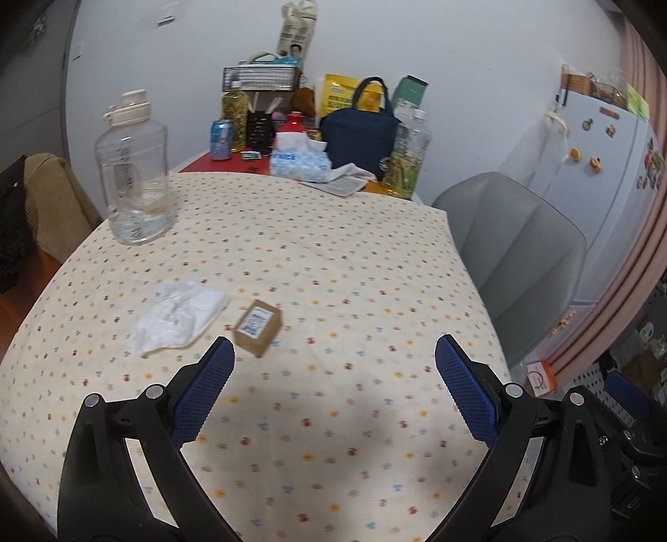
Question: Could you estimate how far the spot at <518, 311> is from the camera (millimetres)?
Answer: 506 mm.

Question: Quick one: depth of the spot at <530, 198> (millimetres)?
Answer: 541 mm.

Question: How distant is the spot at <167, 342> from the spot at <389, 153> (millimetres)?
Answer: 647 mm.

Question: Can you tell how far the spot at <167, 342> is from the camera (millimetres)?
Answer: 201 mm.

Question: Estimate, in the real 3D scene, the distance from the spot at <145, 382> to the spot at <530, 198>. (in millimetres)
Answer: 866 mm.

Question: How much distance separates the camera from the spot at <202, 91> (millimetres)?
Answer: 755 mm.

